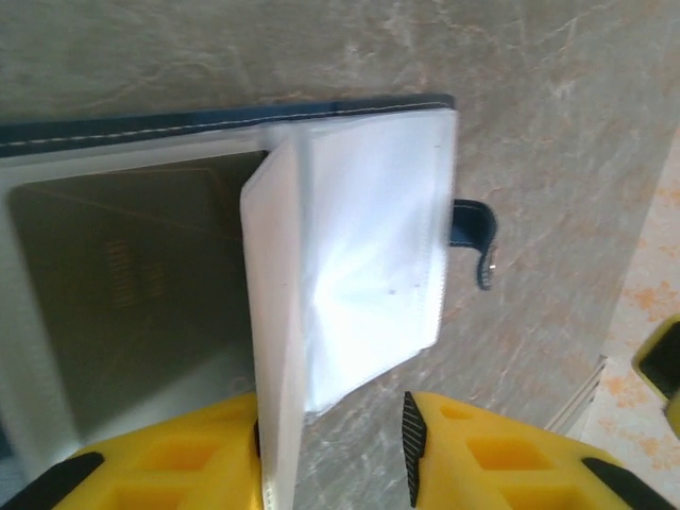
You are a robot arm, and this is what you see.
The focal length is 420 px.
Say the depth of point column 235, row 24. Maybe 9.3 centimetres.
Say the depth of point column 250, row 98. Maybe 10.1 centimetres.
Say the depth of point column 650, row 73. Maybe 32.5 centimetres.
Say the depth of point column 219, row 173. Maybe 9.8 centimetres.
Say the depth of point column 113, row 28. Maybe 7.7 centimetres.
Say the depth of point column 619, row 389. Maybe 59.5 centimetres.
